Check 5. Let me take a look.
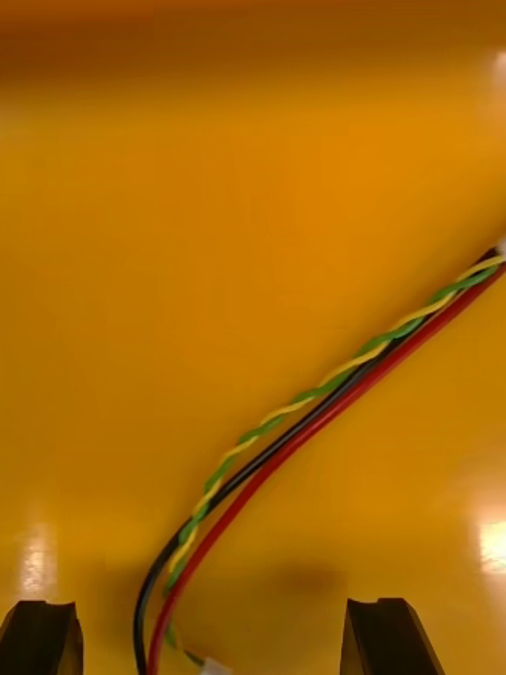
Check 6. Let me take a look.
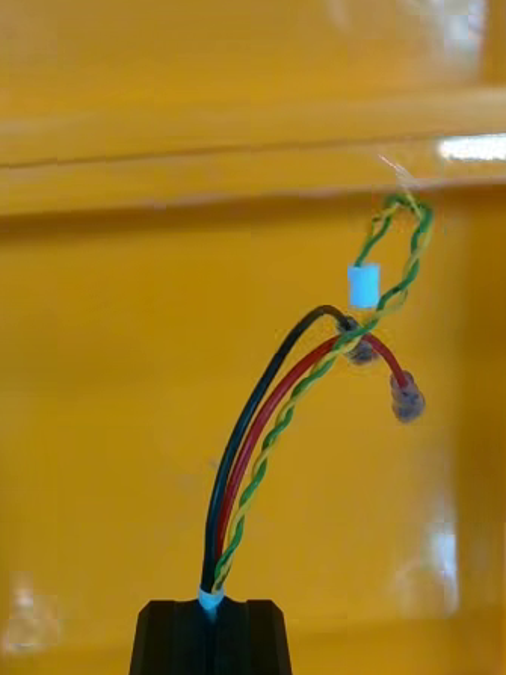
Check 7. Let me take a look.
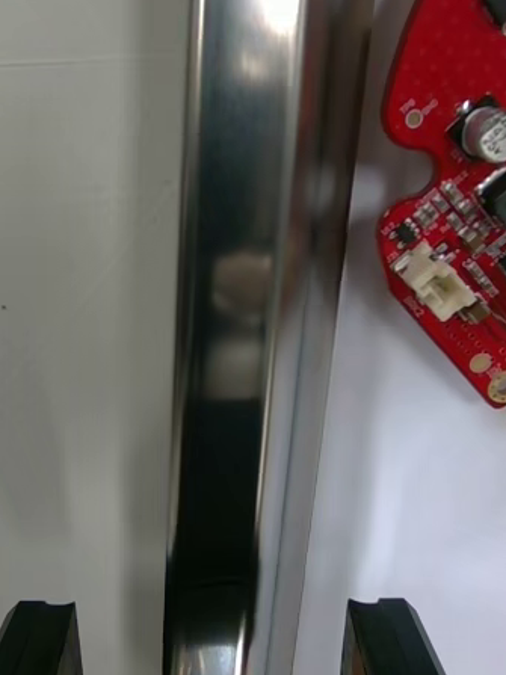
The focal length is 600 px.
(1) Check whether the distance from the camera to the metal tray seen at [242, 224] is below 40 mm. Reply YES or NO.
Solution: NO
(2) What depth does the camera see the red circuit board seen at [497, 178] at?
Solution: 81 mm
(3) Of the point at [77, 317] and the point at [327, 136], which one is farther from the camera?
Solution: the point at [77, 317]
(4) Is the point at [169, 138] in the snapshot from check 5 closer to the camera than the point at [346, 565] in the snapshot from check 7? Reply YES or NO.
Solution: YES
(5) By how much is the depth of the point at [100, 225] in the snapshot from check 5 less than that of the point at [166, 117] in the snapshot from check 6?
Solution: 100 mm
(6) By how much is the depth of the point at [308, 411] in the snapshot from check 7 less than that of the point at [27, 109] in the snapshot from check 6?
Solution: 147 mm
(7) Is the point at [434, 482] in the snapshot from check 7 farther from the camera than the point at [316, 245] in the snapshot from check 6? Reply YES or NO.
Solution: NO
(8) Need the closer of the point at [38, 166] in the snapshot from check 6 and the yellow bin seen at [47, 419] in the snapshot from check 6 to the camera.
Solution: the point at [38, 166] in the snapshot from check 6
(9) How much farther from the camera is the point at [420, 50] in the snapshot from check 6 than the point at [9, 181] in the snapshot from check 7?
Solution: 168 mm
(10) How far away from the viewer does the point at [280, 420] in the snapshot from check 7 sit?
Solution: 73 mm
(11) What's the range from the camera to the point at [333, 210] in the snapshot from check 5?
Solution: 92 mm
